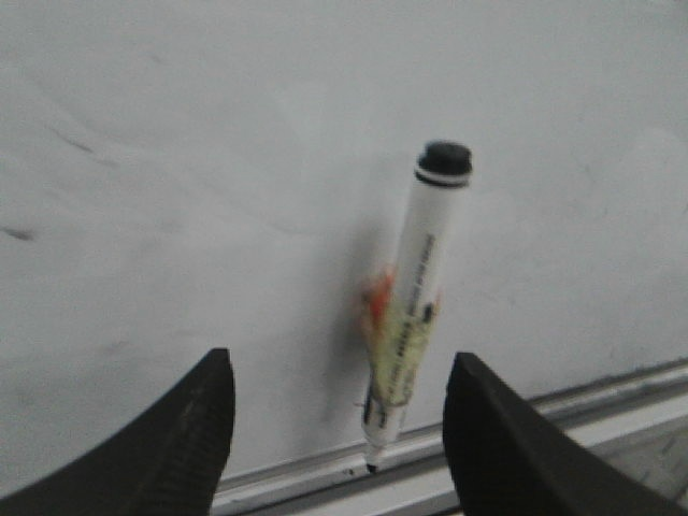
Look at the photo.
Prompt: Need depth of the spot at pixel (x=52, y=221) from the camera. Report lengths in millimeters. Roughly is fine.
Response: 140 mm

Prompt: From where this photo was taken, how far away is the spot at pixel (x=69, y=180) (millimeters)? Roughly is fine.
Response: 136 mm

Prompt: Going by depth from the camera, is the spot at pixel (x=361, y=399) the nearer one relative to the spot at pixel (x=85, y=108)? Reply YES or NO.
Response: NO

